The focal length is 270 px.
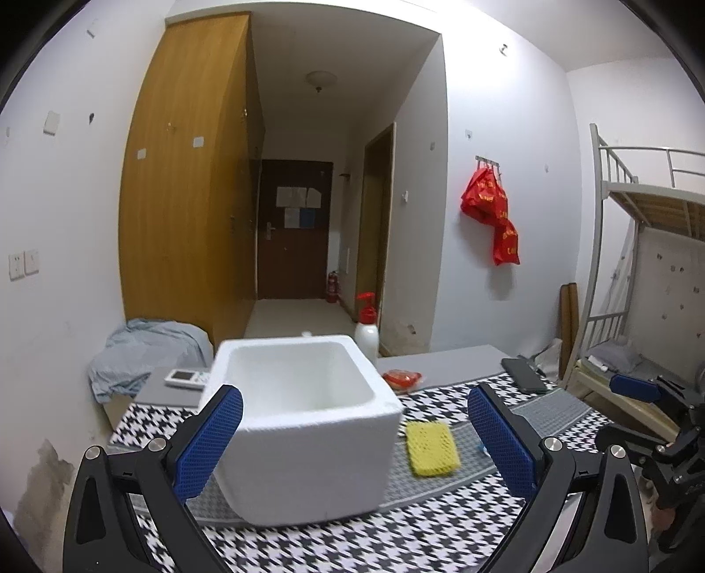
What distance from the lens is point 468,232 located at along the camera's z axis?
1.46m

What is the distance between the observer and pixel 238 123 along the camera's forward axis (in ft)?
4.90

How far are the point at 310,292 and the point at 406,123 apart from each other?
2.81 meters

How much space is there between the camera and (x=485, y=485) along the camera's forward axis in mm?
280

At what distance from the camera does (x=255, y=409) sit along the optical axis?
1.097ft

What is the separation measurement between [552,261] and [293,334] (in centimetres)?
250.8

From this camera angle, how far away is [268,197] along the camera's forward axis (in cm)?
348.9

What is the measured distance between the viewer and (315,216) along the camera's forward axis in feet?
12.27

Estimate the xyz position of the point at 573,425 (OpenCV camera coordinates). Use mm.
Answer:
(433, 235, 367)

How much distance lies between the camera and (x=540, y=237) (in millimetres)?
1635

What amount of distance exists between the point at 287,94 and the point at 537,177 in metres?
2.61

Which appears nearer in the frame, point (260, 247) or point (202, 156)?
point (202, 156)

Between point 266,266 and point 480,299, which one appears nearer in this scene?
point 480,299

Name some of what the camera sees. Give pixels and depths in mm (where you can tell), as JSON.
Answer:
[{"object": "houndstooth cloth", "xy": [397, 542]}, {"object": "pump bottle", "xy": [367, 329], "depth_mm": 460}]

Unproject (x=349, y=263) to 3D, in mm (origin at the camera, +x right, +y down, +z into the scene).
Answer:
(-67, -544, 3382)

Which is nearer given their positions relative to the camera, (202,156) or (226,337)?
(202,156)

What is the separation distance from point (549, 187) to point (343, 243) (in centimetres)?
268.4

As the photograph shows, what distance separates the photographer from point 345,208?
357.3cm
